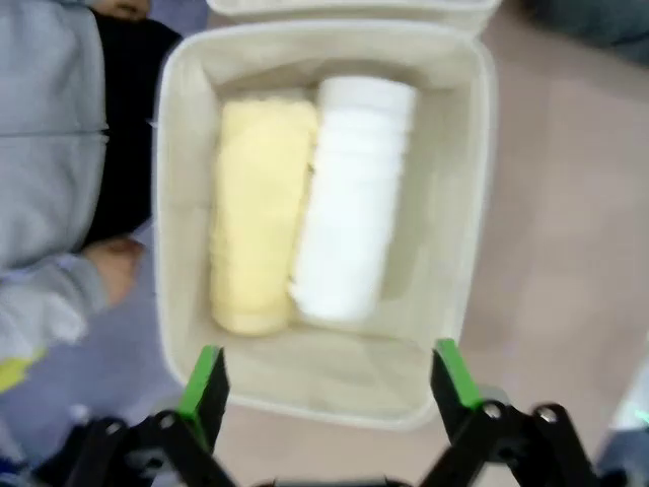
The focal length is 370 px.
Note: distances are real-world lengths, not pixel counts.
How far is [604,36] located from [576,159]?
0.14 metres

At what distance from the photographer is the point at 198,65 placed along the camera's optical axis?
24.5cm

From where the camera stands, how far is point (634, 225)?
1.007 ft

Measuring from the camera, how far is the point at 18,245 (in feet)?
0.92

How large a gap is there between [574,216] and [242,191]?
328 mm

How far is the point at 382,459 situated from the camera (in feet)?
1.40

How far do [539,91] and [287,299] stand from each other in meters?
0.32

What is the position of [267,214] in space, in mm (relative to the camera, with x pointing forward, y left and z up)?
(289, 45, 28)

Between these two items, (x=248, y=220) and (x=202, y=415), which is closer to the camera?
(x=202, y=415)

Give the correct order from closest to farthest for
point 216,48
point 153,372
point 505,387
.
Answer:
point 216,48 < point 505,387 < point 153,372

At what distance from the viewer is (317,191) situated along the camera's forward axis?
0.947 ft

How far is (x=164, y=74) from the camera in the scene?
0.22 m

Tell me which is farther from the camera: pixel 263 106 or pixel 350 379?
pixel 350 379

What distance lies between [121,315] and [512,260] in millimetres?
1578

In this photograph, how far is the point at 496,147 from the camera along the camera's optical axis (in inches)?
12.65

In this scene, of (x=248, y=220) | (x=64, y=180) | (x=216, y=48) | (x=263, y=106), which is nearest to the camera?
(x=216, y=48)

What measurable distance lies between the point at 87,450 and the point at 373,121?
268 mm

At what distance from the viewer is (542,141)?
0.31 metres

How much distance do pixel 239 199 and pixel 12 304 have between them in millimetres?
274

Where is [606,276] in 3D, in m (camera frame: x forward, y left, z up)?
(0.327, -0.319, -0.030)

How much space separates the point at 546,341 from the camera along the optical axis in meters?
0.36

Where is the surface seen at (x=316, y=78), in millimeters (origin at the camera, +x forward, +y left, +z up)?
(302, 6, 152)

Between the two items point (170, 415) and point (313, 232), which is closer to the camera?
point (170, 415)
